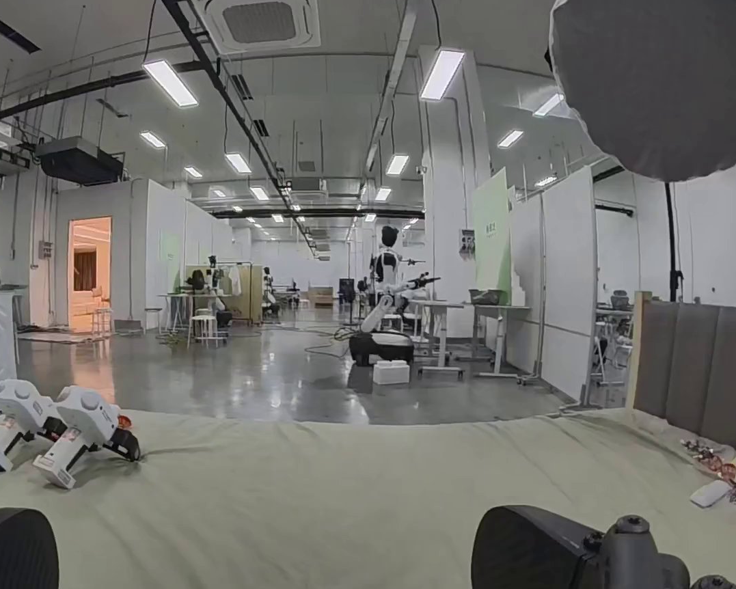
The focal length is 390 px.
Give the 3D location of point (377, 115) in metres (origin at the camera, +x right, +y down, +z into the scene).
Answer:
(0.316, -3.347, 6.909)

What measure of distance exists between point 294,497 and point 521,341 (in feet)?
12.503

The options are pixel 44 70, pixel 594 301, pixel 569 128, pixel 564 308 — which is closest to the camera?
pixel 594 301

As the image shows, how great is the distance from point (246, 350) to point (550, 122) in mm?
7103

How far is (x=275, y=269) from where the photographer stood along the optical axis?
287.46 inches

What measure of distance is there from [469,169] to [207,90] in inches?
177.77

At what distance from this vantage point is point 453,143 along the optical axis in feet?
20.164

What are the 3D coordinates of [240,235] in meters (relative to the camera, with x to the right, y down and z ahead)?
(-2.462, -1.197, 7.298)

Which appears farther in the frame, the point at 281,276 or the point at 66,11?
the point at 281,276

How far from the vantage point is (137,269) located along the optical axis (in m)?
6.029

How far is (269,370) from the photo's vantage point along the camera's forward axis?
13.016 ft

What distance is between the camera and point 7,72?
12.646 feet

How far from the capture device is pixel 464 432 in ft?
3.209

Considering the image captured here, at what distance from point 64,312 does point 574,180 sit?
7.822 metres

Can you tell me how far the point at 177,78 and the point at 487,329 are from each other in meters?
4.908

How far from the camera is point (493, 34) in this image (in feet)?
16.772

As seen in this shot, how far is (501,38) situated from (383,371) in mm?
5430

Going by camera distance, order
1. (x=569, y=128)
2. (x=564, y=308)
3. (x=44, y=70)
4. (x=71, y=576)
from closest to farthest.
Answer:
(x=71, y=576)
(x=564, y=308)
(x=44, y=70)
(x=569, y=128)

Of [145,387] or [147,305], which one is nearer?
[145,387]

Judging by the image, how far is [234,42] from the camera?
3109 millimetres

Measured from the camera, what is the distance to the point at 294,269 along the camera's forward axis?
7332 millimetres

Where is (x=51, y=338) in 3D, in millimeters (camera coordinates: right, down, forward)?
(-5120, 672, 4829)
